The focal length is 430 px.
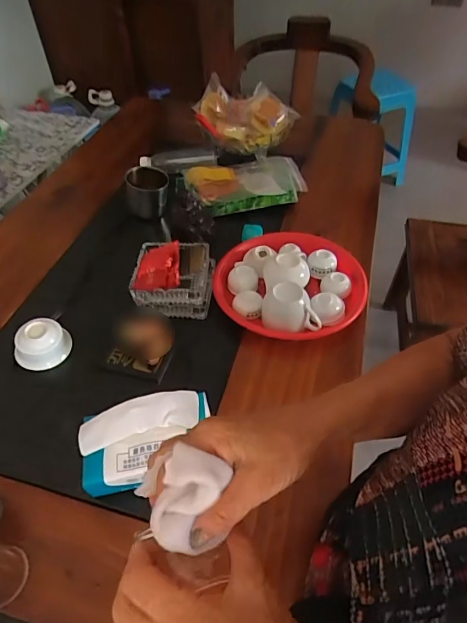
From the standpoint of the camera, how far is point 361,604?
0.996 feet

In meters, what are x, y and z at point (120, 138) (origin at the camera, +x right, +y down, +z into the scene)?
(-0.289, -0.441, 1.087)

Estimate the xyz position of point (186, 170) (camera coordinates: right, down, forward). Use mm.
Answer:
(-107, -323, 973)

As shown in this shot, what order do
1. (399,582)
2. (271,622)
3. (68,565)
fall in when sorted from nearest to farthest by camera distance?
(271,622)
(399,582)
(68,565)

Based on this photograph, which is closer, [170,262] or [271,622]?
[271,622]

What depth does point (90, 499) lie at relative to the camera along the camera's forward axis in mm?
523

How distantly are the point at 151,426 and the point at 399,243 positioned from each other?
136.5 centimetres

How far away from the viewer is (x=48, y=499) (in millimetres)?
522

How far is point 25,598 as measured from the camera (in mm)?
458

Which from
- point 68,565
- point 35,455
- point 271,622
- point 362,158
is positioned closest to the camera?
point 271,622

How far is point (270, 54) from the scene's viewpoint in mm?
1650

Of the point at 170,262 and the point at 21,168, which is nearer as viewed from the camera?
the point at 170,262

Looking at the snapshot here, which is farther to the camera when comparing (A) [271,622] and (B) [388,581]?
(B) [388,581]

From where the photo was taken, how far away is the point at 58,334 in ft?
2.234

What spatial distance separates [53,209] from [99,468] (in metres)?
0.617

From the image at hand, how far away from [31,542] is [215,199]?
690 mm

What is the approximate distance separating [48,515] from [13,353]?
10.50 inches

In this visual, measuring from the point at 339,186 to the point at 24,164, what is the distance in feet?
3.272

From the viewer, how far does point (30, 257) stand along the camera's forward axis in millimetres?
848

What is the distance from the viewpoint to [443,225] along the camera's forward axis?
1371 millimetres

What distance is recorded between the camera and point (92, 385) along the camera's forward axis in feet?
2.037

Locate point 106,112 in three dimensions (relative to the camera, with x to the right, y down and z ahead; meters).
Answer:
(-0.577, -0.902, 1.928)

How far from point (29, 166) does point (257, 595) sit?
4.714 feet
